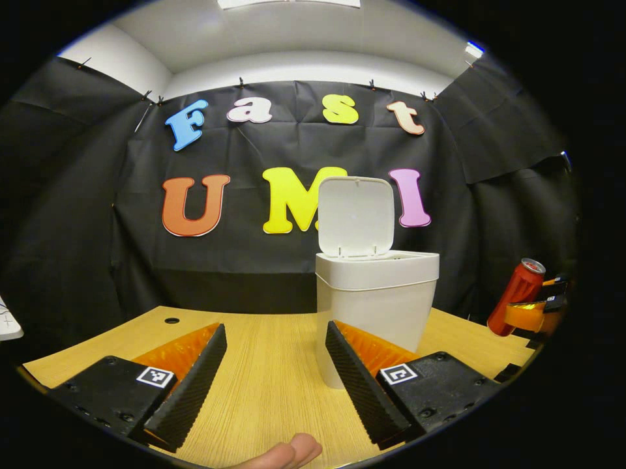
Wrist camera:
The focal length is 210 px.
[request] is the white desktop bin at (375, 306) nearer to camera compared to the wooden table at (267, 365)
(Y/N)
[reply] Y
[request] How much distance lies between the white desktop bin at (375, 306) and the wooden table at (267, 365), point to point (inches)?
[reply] Estimated: 10.7 inches.
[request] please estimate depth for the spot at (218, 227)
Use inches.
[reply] It's roughly 27.3 inches from the lens.
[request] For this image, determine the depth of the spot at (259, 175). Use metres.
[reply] Its depth is about 0.756 metres.
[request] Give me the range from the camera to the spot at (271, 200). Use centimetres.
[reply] It's about 75.0 centimetres away.
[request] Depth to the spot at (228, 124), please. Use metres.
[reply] The camera is 0.757 metres from the spot at (228, 124).
